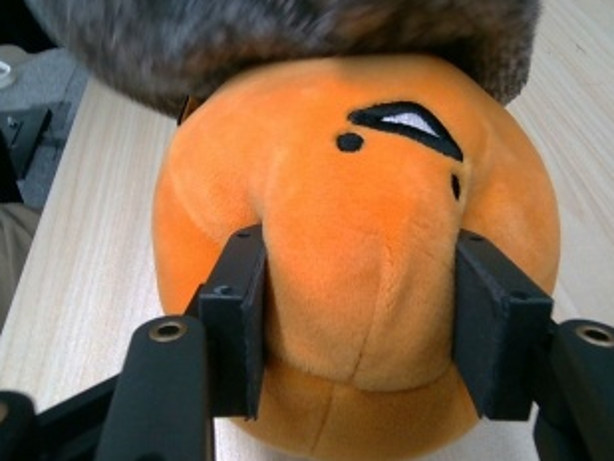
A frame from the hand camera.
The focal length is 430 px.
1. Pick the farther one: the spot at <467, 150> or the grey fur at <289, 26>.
grey fur at <289, 26>
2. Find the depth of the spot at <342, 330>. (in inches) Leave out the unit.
3.0
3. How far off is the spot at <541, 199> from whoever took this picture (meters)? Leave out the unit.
0.096
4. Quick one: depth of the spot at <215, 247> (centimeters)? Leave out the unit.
9.3
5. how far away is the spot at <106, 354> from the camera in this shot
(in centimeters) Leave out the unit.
16.3
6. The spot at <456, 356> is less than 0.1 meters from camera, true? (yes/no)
yes
